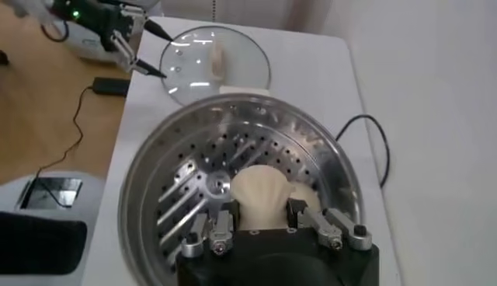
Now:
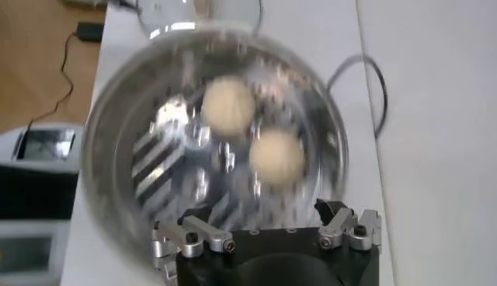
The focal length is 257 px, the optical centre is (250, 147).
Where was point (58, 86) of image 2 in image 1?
[69, 135]
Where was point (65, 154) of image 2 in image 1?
[70, 202]
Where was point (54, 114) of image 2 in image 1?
[62, 162]
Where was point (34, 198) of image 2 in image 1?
[35, 249]
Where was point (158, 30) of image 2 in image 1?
[176, 88]
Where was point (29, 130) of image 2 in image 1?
[38, 177]
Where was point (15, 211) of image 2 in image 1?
[12, 264]
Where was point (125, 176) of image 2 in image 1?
[150, 227]
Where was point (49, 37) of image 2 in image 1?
[66, 91]
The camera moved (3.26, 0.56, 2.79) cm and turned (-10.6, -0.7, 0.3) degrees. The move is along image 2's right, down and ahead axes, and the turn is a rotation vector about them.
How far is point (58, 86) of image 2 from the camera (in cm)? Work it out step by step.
Match in image 1: (69, 135)
Lens distortion: small
With the camera's turn undone = (69, 135) rotated by (10.6, 0.7, -0.3) degrees = (69, 88)
Disparity in x = 69 − 58 = 11 px
Pixels from centre = 69 − 250 = -181 px
Depth = (focal length × move right − pixels from centre × move ahead) / disparity = (257 × 3.26 − (-181) × 2.79) / 11 = (837.82 − (-504.99)) / 11 = 1342.81 / 11 = 122.1 cm
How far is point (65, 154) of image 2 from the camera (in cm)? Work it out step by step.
Match in image 1: (70, 202)
Lens distortion: small
With the camera's turn undone = (70, 202) rotated by (10.6, 0.7, -0.3) degrees = (79, 154)
Disparity in x = 79 − 65 = 14 px
Pixels from centre = 79 − 250 = -171 px
Depth = (focal length × move right − pixels from centre × move ahead) / disparity = (257 × 3.26 − (-171) × 2.79) / 14 = (837.82 − (-477.09)) / 14 = 1314.91 / 14 = 93.9 cm
